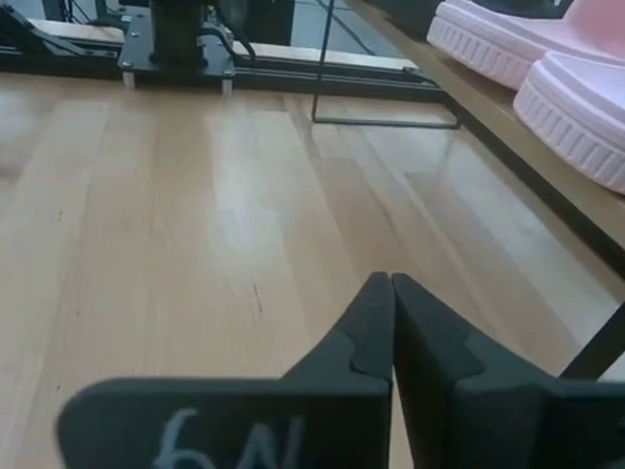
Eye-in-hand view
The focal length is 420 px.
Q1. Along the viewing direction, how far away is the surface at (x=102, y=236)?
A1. 12.0 inches

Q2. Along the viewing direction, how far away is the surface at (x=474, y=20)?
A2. 8.2 inches

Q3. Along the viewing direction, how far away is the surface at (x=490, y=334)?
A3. 11.1 inches

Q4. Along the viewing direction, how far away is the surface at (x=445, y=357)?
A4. 2.5 inches

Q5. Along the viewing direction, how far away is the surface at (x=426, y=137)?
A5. 20.3 inches

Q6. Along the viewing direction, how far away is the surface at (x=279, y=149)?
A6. 17.1 inches

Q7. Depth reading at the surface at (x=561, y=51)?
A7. 7.0 inches

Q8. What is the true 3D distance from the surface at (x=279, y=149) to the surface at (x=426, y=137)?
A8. 7.7 inches

